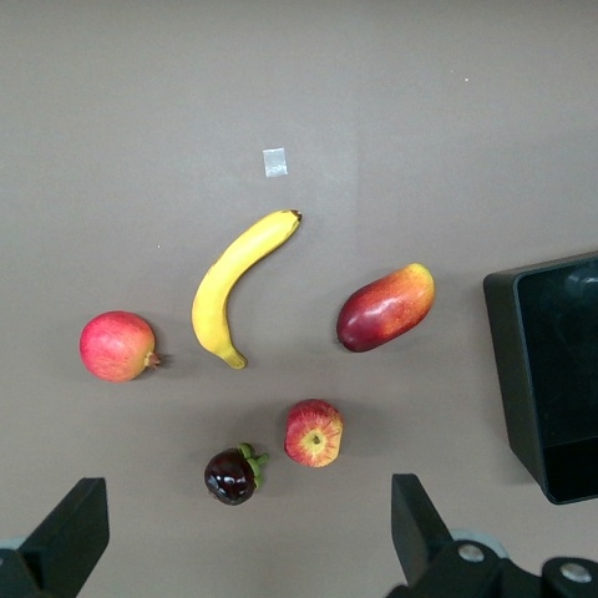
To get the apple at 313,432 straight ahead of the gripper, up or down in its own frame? Shift down.
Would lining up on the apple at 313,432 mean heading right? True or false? true
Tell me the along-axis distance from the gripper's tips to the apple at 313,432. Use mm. The apple at 313,432 is 340 millimeters ahead.
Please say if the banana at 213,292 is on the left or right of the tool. From what I can see, left.
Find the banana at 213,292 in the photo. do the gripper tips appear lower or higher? The gripper tips are lower in the photo.
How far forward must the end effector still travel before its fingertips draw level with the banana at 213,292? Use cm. Something like 36 centimeters.
